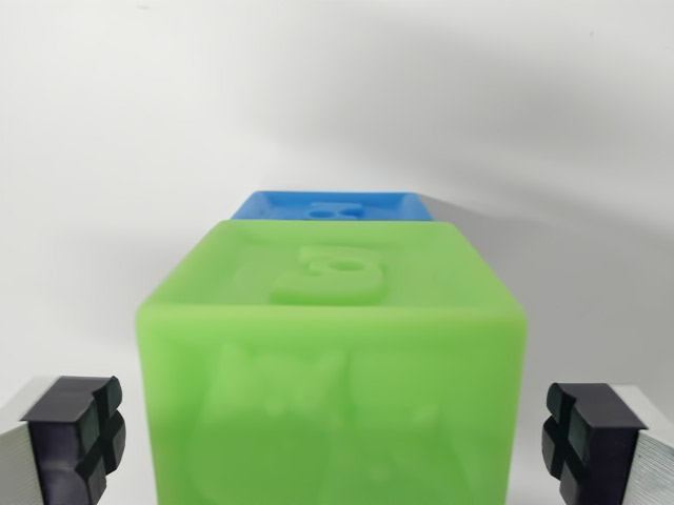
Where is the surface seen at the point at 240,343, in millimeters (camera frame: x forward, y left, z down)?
(74, 14, 12)

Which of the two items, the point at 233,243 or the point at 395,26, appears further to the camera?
the point at 395,26

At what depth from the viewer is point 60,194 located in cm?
17.2

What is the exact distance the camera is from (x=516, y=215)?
173 millimetres

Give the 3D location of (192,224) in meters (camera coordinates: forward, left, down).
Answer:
(0.174, 0.050, -0.010)

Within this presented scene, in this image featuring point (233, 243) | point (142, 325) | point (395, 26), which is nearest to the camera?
point (142, 325)

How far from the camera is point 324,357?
75 millimetres

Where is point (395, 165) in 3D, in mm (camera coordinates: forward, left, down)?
(168, -16, -28)

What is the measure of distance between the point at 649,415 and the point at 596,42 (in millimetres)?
112

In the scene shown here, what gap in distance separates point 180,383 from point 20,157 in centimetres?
13.1

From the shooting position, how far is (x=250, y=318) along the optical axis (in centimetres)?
7.4

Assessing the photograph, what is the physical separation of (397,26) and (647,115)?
80 mm

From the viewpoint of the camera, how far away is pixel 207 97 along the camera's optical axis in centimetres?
16.3

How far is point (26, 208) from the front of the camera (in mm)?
173

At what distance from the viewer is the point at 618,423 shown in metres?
0.09

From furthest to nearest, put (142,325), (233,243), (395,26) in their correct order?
(395,26), (233,243), (142,325)

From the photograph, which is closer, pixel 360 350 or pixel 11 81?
pixel 360 350

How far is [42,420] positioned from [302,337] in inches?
1.88

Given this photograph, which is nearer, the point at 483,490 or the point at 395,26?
the point at 483,490

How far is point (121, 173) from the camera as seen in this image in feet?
0.56

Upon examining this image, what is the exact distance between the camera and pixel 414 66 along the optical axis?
160 millimetres

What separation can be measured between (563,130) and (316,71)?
0.08 meters

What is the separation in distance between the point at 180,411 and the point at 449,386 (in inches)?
1.52
